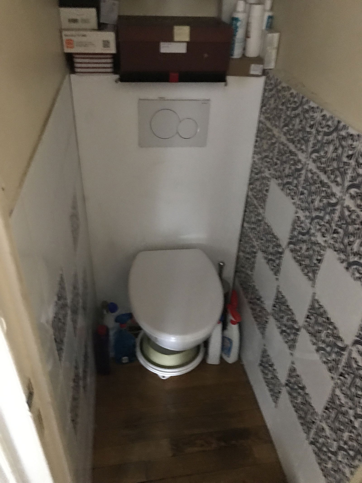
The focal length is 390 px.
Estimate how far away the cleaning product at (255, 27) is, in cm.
129.5
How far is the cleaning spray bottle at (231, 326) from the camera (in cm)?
176.3
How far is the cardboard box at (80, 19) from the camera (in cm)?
123.3
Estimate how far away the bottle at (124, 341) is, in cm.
170.9
